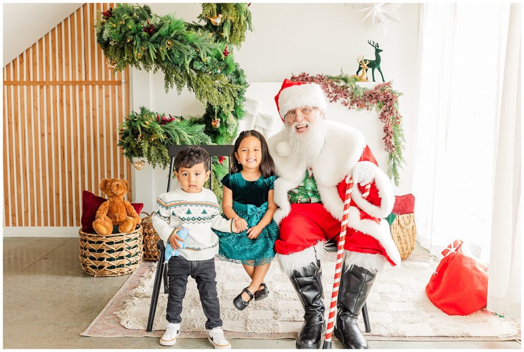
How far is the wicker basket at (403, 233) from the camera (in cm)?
340.4
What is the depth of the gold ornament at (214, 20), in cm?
319.9
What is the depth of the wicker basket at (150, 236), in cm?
348.2
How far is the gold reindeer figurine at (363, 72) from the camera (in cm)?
404.3
